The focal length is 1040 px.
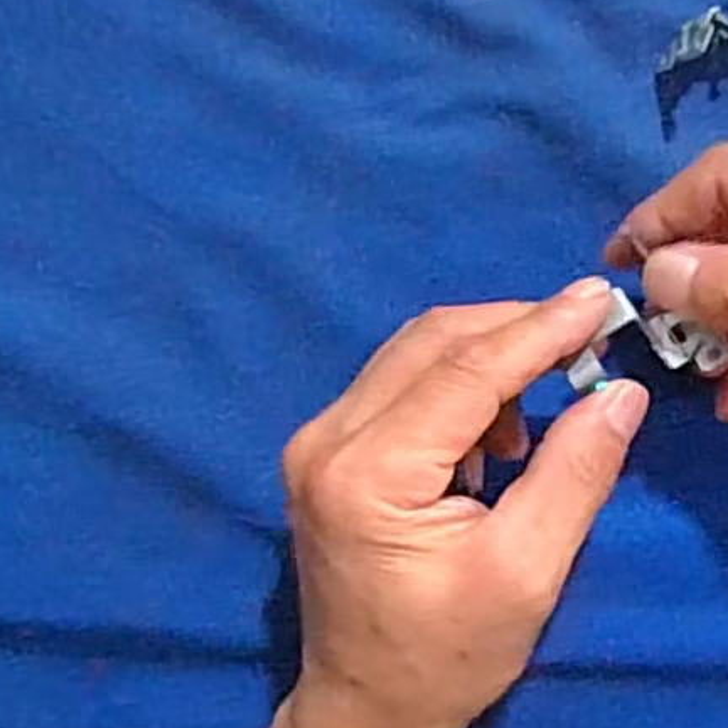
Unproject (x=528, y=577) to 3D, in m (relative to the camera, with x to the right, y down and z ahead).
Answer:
(0.042, 0.054, 0.261)

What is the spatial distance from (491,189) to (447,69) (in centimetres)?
4.4

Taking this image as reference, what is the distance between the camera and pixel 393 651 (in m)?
0.27

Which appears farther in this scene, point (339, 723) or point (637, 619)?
point (637, 619)

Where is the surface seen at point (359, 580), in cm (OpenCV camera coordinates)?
(0.0, 5.4, 26.4)

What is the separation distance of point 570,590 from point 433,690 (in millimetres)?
82

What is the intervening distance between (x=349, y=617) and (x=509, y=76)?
18.6 centimetres

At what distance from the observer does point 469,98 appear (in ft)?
1.15

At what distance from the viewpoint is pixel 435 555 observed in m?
0.26

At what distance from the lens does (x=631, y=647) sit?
33.2cm

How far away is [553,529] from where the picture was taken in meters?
0.26

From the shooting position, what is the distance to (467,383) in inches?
10.38

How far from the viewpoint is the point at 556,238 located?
0.34m

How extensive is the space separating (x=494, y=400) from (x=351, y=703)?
0.09m

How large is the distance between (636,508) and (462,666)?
97 mm

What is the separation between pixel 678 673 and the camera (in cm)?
33.1

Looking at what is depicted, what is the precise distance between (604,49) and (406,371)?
0.14m

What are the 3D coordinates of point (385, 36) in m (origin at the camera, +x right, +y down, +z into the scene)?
(0.008, -0.112, 0.358)

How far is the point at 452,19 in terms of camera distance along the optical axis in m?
0.35
